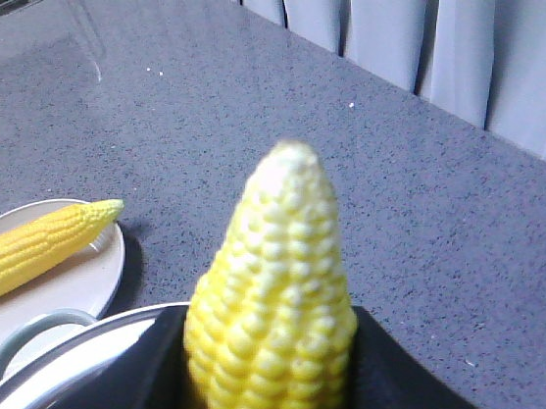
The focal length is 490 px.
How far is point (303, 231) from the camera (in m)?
0.09
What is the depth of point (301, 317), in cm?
9.1
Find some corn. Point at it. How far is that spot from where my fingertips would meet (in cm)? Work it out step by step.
Where the fingertips would meet: at (267, 342), depth ≈ 12.0 cm
Corn: at (15, 257), depth ≈ 42.1 cm
Forward = object depth − fingertip depth = 42.1 − 12.0 = 30.1 cm
Right of the fingertips ≈ -21.7 cm
Down from the fingertips ≈ 0.1 cm
Distance = √(forward² + right² + down²) = √(30.1² + (-21.7)² + 0.1²) = 37.1 cm
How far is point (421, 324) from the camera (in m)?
0.37
